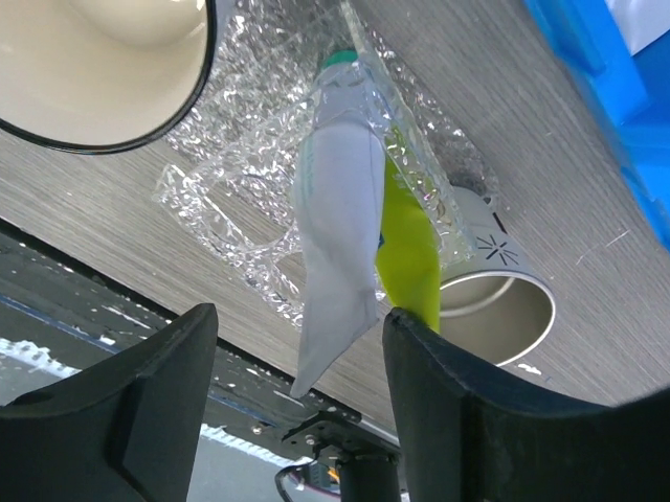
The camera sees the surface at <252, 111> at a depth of 23.9 cm.
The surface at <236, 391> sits 40.9 cm from the camera.
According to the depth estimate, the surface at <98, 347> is 35.2 cm from the camera.
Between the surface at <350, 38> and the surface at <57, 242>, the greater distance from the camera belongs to the surface at <57, 242>.
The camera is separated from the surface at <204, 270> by 31.2 cm.
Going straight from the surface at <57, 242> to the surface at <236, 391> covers 20.5 cm.
